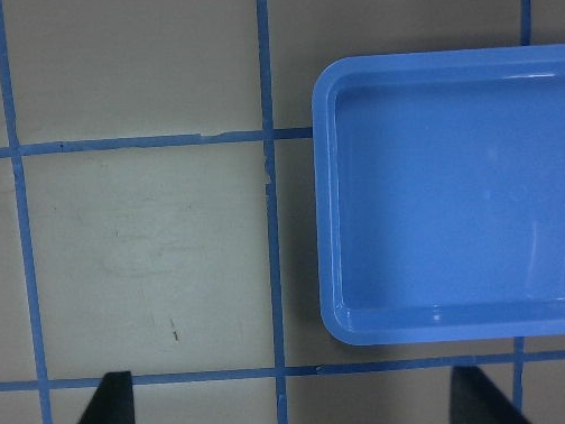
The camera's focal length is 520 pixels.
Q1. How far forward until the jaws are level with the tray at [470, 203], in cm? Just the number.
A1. 34.0

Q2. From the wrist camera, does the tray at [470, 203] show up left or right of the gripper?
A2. right

